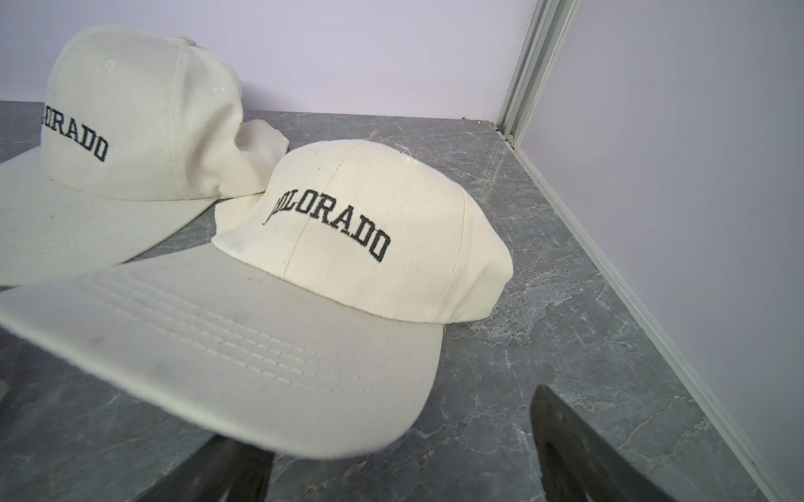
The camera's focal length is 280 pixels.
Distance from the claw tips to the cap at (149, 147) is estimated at 10.5 inches.
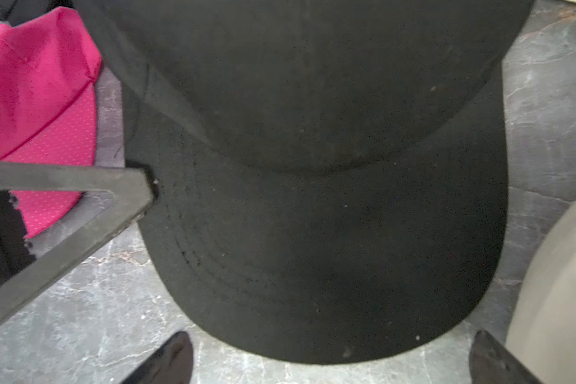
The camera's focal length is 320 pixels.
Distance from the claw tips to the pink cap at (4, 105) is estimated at 12.5 inches.
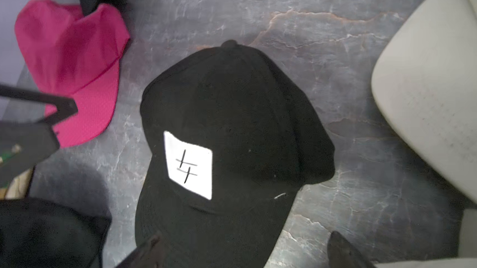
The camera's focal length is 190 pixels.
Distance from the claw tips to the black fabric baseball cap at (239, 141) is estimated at 2.4 inches.
